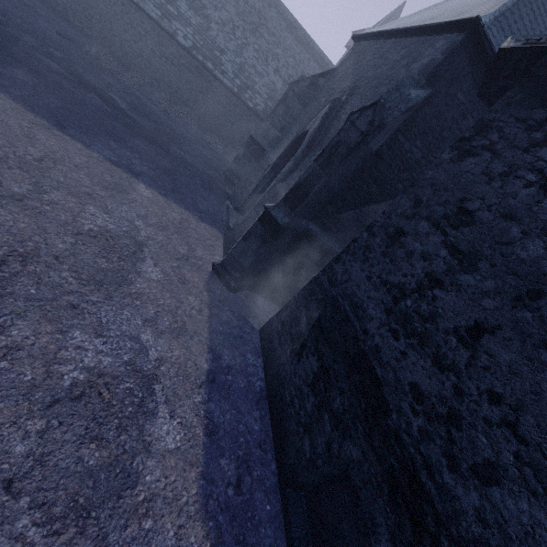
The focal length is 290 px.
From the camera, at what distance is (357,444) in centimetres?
398

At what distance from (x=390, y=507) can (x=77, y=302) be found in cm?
515

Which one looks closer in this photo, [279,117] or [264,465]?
[264,465]

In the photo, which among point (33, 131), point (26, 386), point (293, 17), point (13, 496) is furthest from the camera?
point (293, 17)

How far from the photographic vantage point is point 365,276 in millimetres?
5358

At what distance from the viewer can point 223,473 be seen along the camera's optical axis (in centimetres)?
429

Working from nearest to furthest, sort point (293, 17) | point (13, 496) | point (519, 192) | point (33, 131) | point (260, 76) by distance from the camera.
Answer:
point (13, 496) → point (519, 192) → point (33, 131) → point (260, 76) → point (293, 17)

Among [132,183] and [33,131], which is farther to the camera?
[132,183]

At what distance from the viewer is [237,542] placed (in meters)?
3.77

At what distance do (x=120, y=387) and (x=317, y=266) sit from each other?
5790mm

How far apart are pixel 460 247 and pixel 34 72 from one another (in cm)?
1242

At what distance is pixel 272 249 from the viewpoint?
24.2 ft

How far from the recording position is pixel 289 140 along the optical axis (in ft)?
38.2

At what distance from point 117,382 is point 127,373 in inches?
7.9

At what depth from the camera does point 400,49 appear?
7.82 m

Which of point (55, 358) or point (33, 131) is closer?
point (55, 358)

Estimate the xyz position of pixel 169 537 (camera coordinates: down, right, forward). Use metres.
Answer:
(3.03, -1.19, 3.36)

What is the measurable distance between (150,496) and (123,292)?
326 cm

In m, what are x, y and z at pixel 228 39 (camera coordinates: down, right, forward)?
(-14.42, -2.79, 18.41)

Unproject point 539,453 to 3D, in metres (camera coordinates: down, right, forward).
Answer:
(1.63, 2.40, 2.58)

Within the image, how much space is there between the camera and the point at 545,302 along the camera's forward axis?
3.05m

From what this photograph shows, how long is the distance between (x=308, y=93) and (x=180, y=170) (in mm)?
6018

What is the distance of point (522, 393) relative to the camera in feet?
9.37
